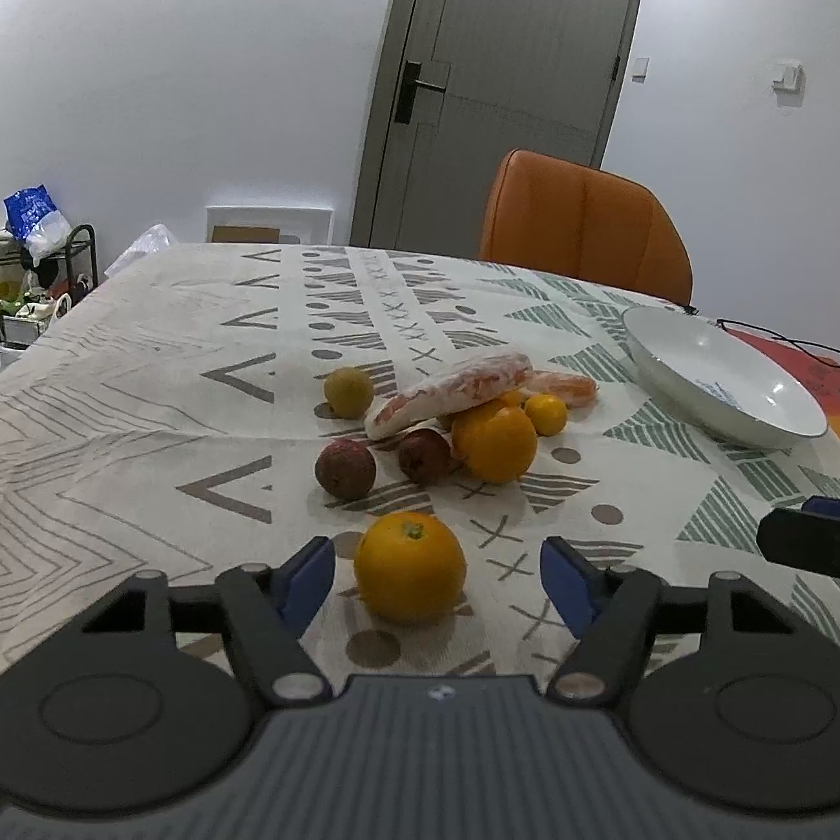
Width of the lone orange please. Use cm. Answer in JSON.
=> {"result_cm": 3.8}
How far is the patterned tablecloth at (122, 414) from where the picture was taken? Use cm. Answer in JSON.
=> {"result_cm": 21.3}
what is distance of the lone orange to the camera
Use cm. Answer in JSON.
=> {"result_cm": 14.8}
